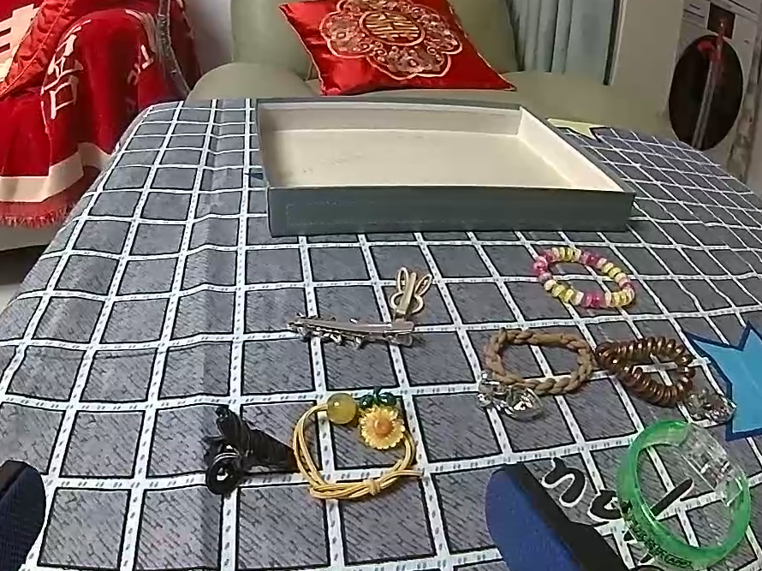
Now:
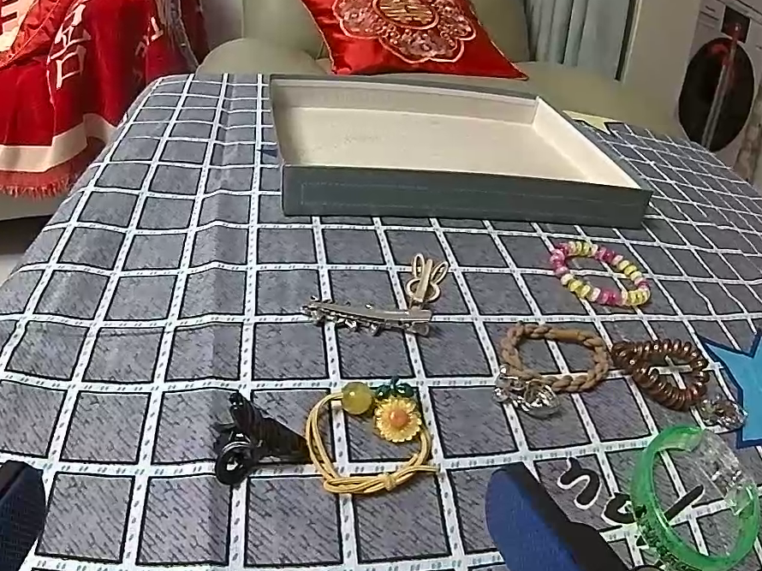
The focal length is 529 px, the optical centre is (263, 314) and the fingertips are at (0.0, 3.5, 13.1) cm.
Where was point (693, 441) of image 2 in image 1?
[679, 436]
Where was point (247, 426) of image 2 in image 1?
[235, 439]
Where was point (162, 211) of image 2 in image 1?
[154, 237]
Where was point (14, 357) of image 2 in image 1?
[14, 380]
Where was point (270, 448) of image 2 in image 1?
[259, 458]
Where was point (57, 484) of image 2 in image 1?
[58, 498]
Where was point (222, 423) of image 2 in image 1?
[212, 436]
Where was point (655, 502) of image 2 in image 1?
[641, 498]
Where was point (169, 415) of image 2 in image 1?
[162, 431]
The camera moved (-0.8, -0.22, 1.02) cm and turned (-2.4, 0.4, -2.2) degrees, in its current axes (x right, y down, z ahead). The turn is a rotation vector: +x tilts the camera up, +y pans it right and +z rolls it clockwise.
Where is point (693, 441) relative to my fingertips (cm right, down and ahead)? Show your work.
Same point in image 1: (679, 436)
Lens distortion: too large to triangulate
Estimated depth ~ 18.2 cm
Right of the camera ~ 20.2 cm
Down from the camera ~ 6.0 cm
Offset = (right, down, depth) - fingertips = (20.2, 6.0, 18.2) - (0.0, 3.5, 13.1) = (20.2, 2.5, 5.1) cm
If I closed now, would that point be between the fingertips? no
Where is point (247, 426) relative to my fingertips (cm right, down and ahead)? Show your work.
Same point in image 1: (235, 439)
Lens distortion: small
Without the rotation = (235, 439) rotated by (2.4, -0.4, 2.2) degrees = (227, 415)
Disparity in x = 227 - 247 = -20 px
Pixels from centre = 227 - 263 = -36 px
Depth = (focal length * move right - pixels from centre * move ahead) / disparity = (529 * (-0.8) - (-36) * 1.02) / (-20) = (-423.2 - (-36.72)) / (-20) = -386.48 / (-20) = 19.3 cm
Right of the camera = (x - centre x) * depth / focal length = (247 - 263) * 19.3 / 529 = -0.6 cm
Down from the camera = (y - centre y) * depth / focal length = (426 - 314) * 19.3 / 529 = 4.1 cm
Offset = (right, down, depth) - fingertips = (-0.6, 4.1, 19.3) - (0.0, 3.5, 13.1) = (-0.6, 0.6, 6.2) cm
If I closed now, would that point be between the fingertips? no
